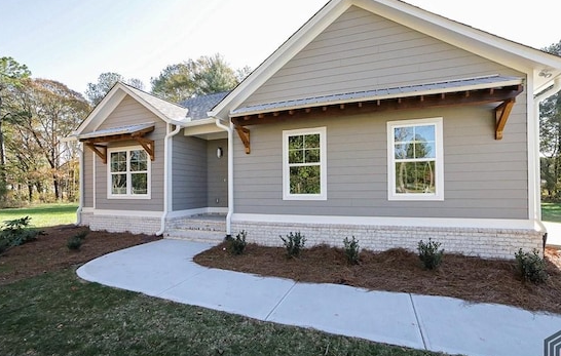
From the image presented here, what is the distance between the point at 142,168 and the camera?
29.6 feet

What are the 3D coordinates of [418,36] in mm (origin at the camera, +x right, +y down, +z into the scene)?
(3188, -3242, 5613)

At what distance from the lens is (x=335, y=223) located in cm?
612

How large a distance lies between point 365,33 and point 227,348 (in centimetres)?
687

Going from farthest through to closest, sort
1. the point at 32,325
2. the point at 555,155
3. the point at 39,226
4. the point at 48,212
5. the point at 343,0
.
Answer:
1. the point at 555,155
2. the point at 48,212
3. the point at 39,226
4. the point at 343,0
5. the point at 32,325

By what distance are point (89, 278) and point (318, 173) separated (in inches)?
204

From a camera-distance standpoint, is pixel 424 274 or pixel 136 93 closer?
pixel 424 274

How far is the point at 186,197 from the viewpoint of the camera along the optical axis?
9.00 meters

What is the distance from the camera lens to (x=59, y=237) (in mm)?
8646

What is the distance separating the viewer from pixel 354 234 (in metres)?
5.90

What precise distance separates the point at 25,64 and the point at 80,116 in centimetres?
546

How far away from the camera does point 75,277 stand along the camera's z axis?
5.07 meters

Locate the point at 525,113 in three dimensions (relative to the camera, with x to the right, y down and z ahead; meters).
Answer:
(4.98, -1.31, 4.75)

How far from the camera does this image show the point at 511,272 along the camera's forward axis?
13.9ft

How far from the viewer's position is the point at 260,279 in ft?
15.3

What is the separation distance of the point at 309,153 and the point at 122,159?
22.8ft

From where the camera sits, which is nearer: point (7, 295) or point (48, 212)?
point (7, 295)

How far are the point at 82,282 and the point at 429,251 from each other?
6489 mm

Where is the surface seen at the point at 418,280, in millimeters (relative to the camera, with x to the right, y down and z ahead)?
(2474, 1832, 4235)

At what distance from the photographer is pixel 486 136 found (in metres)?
4.96

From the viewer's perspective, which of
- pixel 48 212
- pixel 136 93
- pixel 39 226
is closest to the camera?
pixel 136 93

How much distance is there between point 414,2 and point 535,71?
294 centimetres

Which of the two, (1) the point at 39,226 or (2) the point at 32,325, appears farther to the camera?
(1) the point at 39,226
